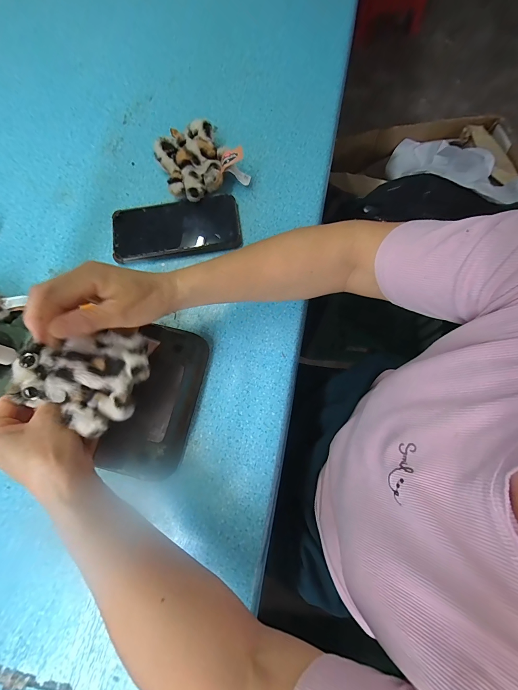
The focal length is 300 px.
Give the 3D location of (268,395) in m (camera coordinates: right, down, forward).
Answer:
(0.011, 0.058, 0.350)

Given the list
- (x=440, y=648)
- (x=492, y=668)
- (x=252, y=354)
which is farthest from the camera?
(x=252, y=354)

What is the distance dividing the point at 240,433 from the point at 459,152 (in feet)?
3.018

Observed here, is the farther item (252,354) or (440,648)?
(252,354)

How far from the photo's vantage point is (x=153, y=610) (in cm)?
21.0

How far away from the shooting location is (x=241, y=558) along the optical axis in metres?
0.307

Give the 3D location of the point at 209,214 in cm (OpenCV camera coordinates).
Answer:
(-6.5, -17.3, 40.2)

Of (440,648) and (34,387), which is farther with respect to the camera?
(34,387)

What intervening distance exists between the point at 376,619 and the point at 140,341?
28.3 centimetres

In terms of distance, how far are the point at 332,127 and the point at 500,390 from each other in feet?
1.425

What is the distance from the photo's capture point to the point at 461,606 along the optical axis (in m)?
0.161

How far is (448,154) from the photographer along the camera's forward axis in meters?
0.778

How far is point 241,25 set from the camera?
54.1 cm

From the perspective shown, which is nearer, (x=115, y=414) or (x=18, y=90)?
(x=115, y=414)

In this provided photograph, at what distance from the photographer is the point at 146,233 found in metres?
0.405

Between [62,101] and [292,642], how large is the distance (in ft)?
2.422

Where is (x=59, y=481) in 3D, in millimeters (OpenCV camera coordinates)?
(-149, 101, 225)

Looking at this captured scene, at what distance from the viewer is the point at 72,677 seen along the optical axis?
0.939 ft

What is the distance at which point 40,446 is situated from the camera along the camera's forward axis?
0.759ft

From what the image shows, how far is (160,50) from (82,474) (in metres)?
0.650

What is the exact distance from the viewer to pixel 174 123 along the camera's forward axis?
18.13 inches

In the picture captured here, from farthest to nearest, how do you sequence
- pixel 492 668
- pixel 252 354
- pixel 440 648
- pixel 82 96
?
pixel 82 96
pixel 252 354
pixel 440 648
pixel 492 668

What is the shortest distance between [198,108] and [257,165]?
0.473 feet
